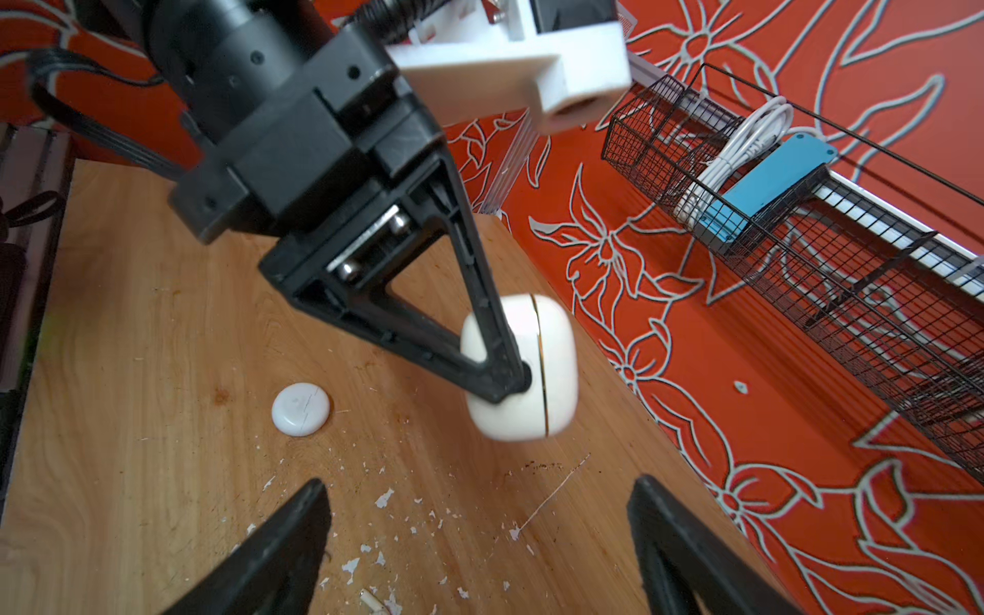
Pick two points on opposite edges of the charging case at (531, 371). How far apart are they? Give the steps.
Physical size ~ 5.4 cm
Edge pixels: (508, 441), (556, 301)
Apparent size = sqrt((556 - 508)**2 + (441 - 301)**2) = 148 px
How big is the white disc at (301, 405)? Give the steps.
Physical size ~ 4.8 cm
Edge pixels: (301, 383), (301, 436)
Apparent size = 436 - 383 = 53 px
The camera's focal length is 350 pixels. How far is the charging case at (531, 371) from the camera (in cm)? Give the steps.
Depth = focal length * physical size / apparent size = 350 * 5.4 / 148 = 12.8 cm
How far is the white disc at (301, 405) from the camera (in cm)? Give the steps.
Depth = focal length * physical size / apparent size = 350 * 4.8 / 53 = 31.7 cm
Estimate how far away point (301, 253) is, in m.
0.105
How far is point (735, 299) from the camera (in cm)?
53.8
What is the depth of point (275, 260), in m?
0.105
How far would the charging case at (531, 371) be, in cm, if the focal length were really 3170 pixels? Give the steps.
Depth = focal length * physical size / apparent size = 3170 * 5.4 / 148 = 115.7 cm
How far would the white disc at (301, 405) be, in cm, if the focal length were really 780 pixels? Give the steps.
Depth = focal length * physical size / apparent size = 780 * 4.8 / 53 = 70.6 cm
